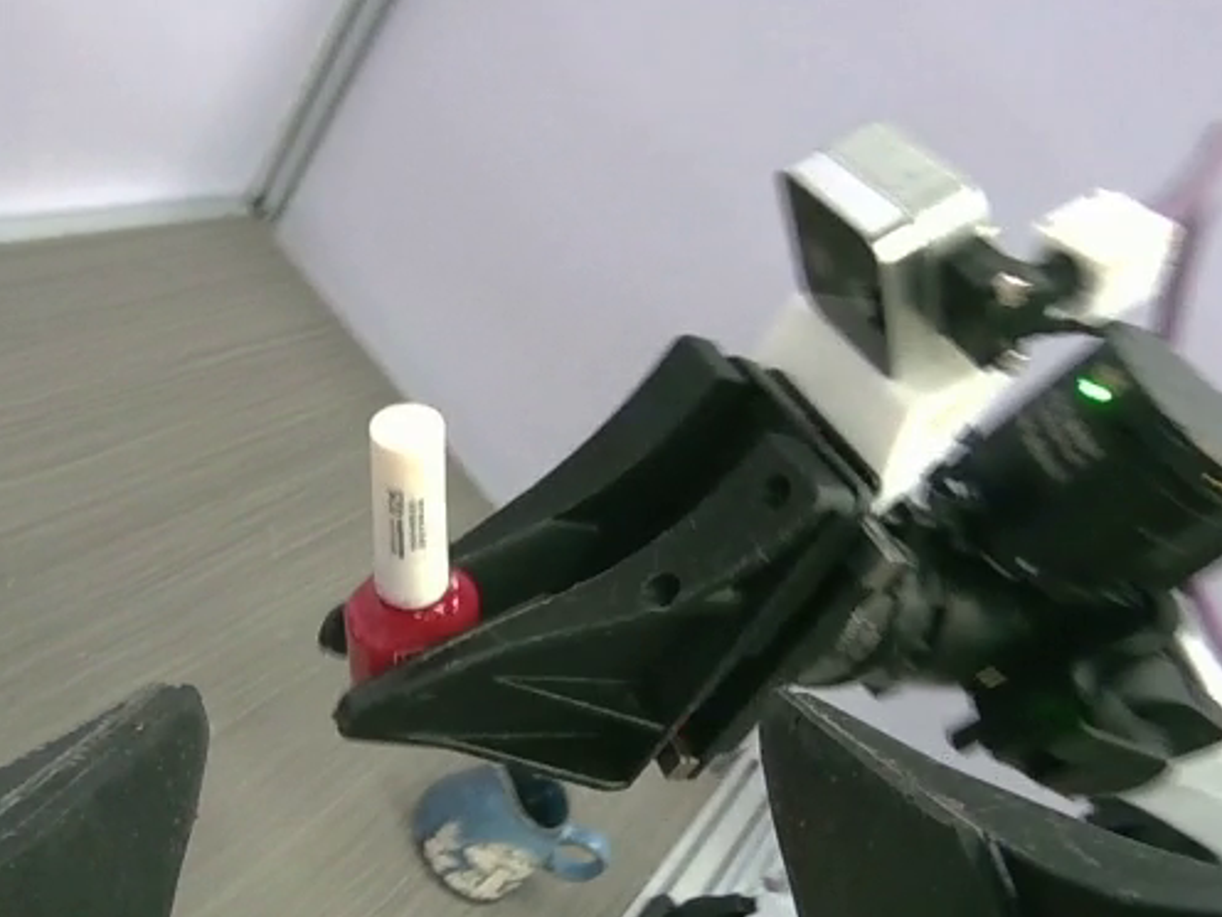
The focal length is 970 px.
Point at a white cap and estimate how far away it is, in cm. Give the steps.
Pixel: (407, 432)
Edges: (374, 507), (445, 505)
Apparent span = √((445 − 374)² + (507 − 505)²) = 71 px
Actual span ≈ 1.5 cm
Distance from the camera = focal length × actual span ÷ apparent span = 970 × 1.5 ÷ 71 = 20.5 cm
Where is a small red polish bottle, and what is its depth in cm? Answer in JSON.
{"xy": [417, 600], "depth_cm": 21.4}
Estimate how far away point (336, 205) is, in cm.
94.3
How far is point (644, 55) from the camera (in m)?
0.734
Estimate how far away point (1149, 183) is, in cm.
59.6
